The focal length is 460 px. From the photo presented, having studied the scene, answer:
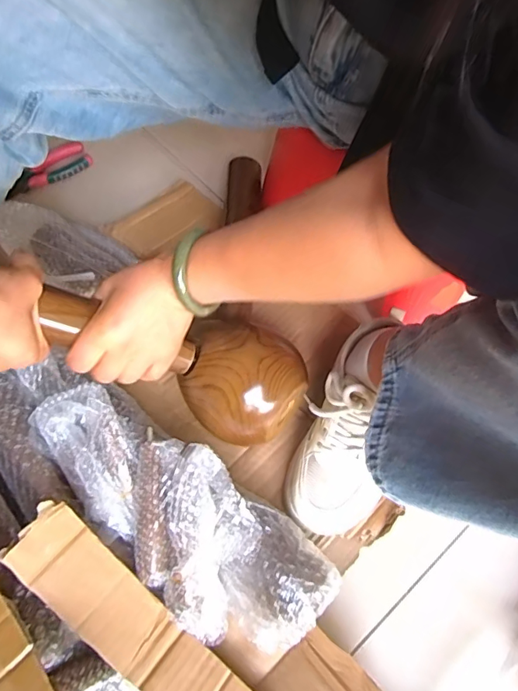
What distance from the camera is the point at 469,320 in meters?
0.274

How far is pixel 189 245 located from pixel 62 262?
0.256 m

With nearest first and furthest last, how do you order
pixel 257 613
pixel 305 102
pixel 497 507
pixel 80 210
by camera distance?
pixel 497 507
pixel 305 102
pixel 257 613
pixel 80 210

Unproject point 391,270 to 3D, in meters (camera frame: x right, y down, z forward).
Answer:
(0.068, -0.039, 0.240)

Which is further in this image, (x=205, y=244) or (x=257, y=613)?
(x=257, y=613)

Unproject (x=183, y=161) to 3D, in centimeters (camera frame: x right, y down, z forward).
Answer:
(-11.3, -27.8, 70.0)

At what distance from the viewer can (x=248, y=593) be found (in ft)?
1.430

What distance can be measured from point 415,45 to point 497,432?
211 millimetres

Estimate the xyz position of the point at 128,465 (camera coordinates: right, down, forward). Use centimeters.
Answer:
(-12.6, 11.7, 45.1)

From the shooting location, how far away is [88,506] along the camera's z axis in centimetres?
44.0

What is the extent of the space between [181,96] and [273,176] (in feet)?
0.684

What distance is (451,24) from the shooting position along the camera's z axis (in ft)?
0.475

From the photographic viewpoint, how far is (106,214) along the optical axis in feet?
2.367

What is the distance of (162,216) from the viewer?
636mm

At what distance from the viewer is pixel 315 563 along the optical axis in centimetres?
43.1

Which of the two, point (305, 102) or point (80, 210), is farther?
point (80, 210)

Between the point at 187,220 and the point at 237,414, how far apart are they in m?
0.315

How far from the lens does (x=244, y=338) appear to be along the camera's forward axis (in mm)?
457

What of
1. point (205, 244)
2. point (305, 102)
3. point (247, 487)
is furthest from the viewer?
point (247, 487)

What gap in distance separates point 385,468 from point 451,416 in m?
0.060

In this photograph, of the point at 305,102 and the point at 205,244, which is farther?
the point at 305,102

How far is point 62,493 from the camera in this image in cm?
45.8

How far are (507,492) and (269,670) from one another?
32.4 cm
